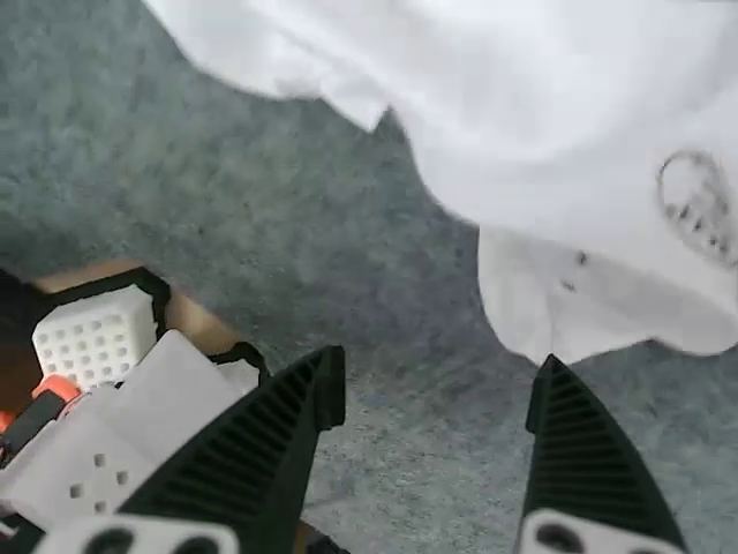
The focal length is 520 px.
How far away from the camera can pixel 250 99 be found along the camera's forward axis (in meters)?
0.170

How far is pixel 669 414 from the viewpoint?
207 millimetres

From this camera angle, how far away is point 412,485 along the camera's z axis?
261 mm

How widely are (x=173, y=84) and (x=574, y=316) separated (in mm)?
160

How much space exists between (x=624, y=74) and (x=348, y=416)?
17.6 cm

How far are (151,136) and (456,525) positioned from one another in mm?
233

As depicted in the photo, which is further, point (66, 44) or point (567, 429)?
point (66, 44)

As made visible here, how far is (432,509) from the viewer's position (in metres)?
0.268

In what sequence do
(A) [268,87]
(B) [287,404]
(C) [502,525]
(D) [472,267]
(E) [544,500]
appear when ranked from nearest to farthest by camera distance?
1. (E) [544,500]
2. (B) [287,404]
3. (A) [268,87]
4. (D) [472,267]
5. (C) [502,525]

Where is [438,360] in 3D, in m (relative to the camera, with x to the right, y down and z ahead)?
(0.024, 0.034, 0.214)

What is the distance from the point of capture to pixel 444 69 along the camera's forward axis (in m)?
0.155

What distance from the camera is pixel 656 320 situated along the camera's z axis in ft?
0.609

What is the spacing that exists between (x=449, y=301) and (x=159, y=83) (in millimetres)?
126

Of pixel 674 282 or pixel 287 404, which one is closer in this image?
pixel 287 404

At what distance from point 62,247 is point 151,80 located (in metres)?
0.091

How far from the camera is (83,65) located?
17.4cm

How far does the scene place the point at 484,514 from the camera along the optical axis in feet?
0.863

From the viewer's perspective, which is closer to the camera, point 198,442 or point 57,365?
point 198,442

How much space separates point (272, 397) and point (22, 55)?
158mm

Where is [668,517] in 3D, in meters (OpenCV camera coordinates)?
(0.043, 0.036, 0.077)

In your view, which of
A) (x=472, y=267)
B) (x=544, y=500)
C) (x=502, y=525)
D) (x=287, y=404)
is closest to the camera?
(x=544, y=500)

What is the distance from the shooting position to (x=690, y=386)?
0.198 metres

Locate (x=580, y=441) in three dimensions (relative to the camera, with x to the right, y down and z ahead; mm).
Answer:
(37, 30, 96)
